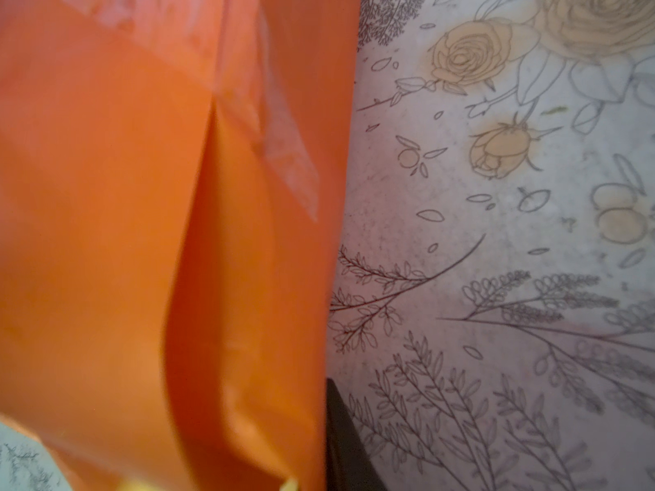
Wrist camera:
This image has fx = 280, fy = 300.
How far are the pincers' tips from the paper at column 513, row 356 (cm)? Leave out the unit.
6.9

